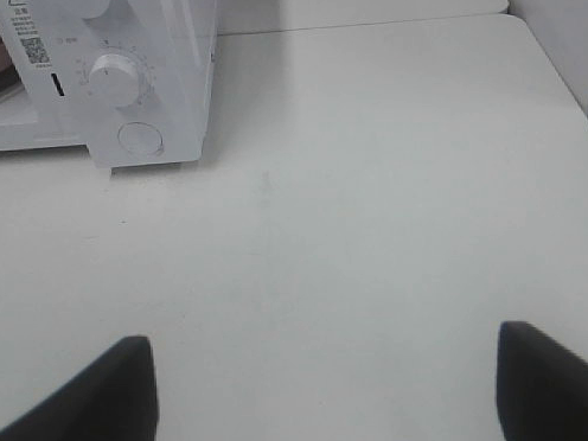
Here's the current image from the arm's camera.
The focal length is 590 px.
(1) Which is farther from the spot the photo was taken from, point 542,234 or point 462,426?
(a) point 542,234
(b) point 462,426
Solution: a
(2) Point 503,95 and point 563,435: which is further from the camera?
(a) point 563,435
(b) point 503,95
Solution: b
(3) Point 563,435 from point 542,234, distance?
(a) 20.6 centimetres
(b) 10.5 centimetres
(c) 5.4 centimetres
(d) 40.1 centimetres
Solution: d
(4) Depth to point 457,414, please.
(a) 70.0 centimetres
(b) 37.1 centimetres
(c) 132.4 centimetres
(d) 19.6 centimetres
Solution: b
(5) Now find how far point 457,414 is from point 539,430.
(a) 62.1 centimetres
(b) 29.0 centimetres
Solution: b
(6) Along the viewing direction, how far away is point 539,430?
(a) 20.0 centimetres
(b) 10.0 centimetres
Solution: b
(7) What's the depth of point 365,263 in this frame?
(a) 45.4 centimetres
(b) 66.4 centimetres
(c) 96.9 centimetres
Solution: a
